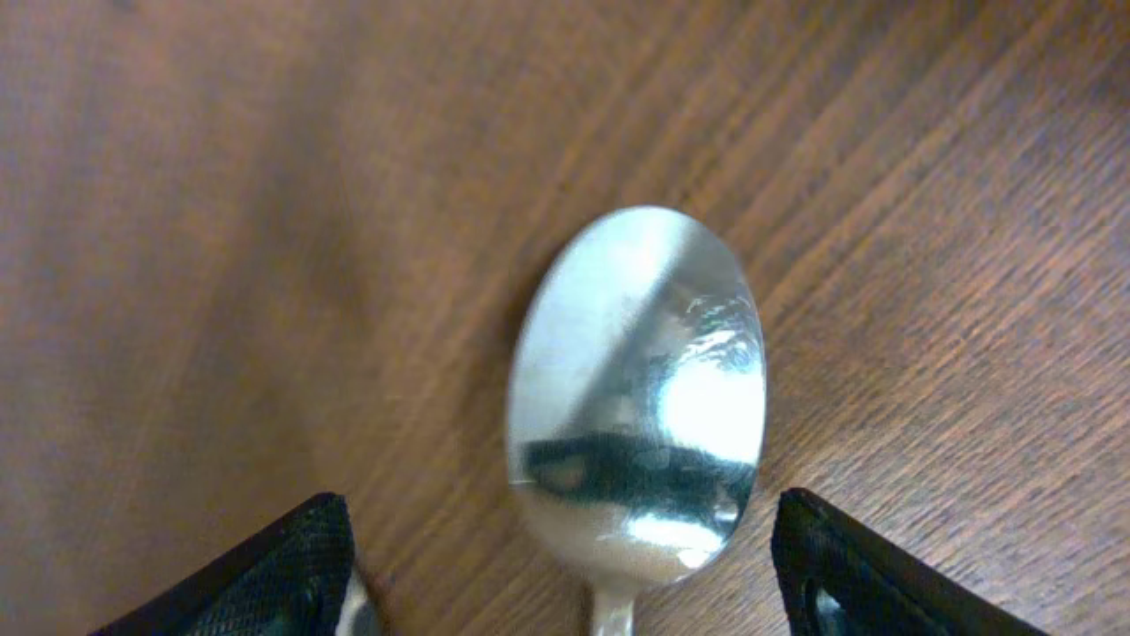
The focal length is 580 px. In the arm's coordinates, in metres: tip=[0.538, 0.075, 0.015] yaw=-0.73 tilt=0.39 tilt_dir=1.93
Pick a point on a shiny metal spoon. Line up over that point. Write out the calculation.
Shiny metal spoon: at (638, 377)
Where the gripper would land: (571, 504)
Error right in the image ≈ 0.010 m
Error up in the image ≈ 0.025 m
Image right, in the arm's axes = (cos(yaw), sin(yaw)) = (cos(-0.73), sin(-0.73)) = (0.745, -0.667)
Image up, in the arm's axes = (-sin(yaw), cos(yaw)) = (0.667, 0.745)
Move = error right * image right + error up * image up = 0.010 * (0.745, -0.667) + 0.025 * (0.667, 0.745) = (0.024, 0.012) m
Target = tip + move = (0.538, 0.075) + (0.024, 0.012) = (0.562, 0.087) m
Distance to move = sqrt(0.024^2 + 0.012^2) = 0.027 m
Already lined up (within 0.02 m)? 0.027 >= 0.02, so no
